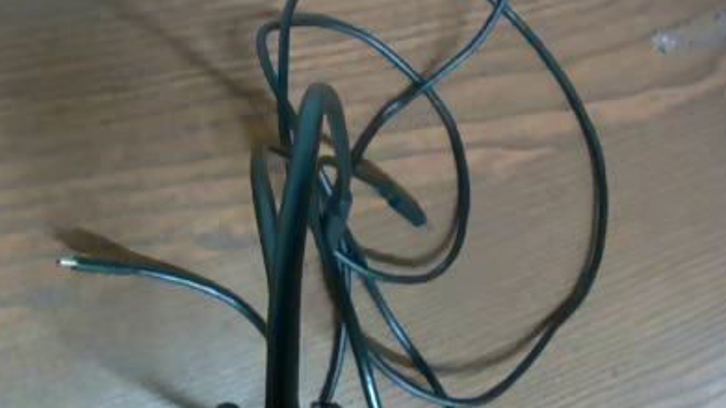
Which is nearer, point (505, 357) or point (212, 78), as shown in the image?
point (212, 78)

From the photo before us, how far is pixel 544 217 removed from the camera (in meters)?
0.356

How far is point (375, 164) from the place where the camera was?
323mm

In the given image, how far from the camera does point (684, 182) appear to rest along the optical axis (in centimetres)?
39.7

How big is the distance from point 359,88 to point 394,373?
15.0cm

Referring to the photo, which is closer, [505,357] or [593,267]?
[505,357]

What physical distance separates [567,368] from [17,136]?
0.308m

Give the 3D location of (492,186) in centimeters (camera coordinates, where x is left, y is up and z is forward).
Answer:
(-7.0, 0.9, 34.7)

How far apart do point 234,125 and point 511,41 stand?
0.173 m

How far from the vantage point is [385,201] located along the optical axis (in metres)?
0.321

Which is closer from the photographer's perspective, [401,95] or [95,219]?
[95,219]

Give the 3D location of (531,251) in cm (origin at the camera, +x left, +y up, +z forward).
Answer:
(-9.2, -2.7, 34.9)

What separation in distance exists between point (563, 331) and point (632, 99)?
15.1cm

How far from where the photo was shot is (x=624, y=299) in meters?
0.366

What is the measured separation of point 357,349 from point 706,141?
266 mm

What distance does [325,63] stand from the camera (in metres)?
0.322

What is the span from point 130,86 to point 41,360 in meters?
0.134

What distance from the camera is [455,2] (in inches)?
14.09

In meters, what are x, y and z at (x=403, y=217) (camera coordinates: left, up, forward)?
(-0.020, -0.008, 0.324)

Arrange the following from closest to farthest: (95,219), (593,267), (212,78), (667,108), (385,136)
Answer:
(95,219) → (212,78) → (385,136) → (593,267) → (667,108)

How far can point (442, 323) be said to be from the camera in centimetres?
32.2

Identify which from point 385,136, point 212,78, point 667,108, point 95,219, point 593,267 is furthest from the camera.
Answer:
point 667,108

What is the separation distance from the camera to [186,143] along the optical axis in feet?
0.943
